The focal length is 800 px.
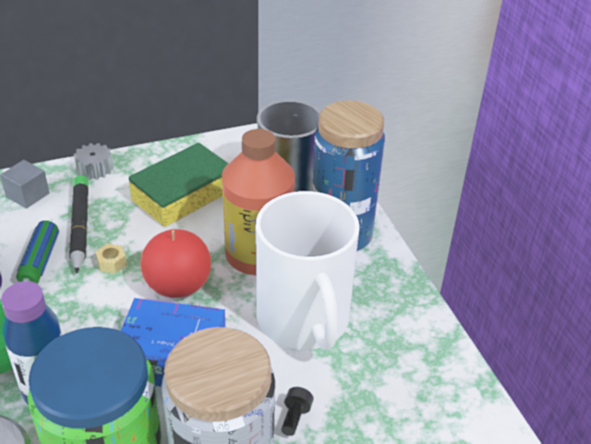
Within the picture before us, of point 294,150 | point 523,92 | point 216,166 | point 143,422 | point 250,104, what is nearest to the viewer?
point 143,422

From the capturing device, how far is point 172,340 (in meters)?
0.678

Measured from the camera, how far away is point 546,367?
107.7 centimetres

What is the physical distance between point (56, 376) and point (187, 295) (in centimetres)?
19.2

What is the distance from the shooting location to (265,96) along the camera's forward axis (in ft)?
7.305

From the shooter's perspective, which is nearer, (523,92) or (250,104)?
(523,92)

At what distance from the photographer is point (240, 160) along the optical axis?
2.366 ft

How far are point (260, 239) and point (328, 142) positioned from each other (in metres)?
0.124

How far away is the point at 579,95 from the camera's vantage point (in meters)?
0.895

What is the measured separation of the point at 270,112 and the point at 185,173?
0.110 m

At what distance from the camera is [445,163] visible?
2021 millimetres

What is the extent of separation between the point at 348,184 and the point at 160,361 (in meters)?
0.232

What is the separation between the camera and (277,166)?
2.369 feet

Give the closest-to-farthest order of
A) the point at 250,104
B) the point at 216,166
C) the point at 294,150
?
the point at 294,150 < the point at 216,166 < the point at 250,104

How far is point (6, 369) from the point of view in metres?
0.659

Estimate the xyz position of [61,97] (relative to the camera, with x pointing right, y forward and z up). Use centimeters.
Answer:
(-33.8, 116.2, 17.9)

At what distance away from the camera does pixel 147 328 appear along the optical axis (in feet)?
2.254

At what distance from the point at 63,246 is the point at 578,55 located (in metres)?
0.586

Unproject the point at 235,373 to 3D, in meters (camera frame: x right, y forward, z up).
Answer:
(-0.042, 0.558, -0.105)

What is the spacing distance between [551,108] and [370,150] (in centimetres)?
33.2

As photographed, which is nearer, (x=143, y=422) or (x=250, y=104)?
(x=143, y=422)

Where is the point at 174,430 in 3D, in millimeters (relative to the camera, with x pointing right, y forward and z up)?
(-86, 569, -147)
